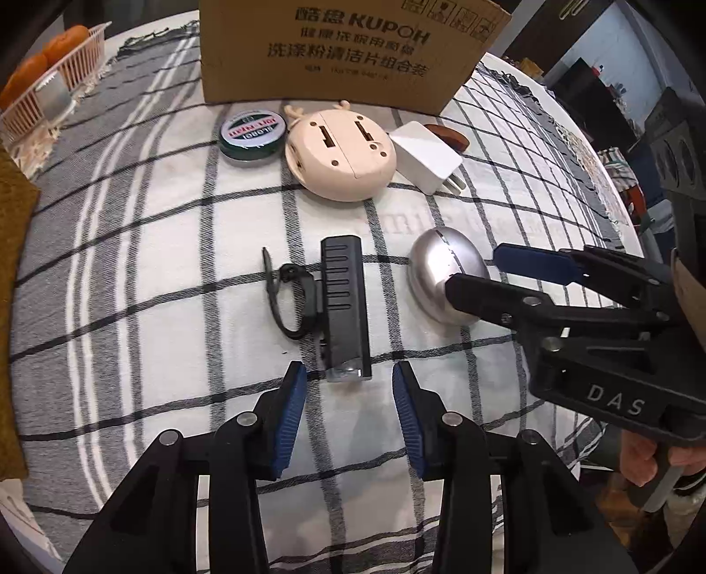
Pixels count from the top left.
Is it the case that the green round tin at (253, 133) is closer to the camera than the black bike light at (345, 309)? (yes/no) No.
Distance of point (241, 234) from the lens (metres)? 0.146 m.
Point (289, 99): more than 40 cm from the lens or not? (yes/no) No.
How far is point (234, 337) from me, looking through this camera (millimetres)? 131 mm.
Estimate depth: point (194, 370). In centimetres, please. 12.1 cm.
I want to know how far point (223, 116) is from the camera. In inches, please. 6.5 in.
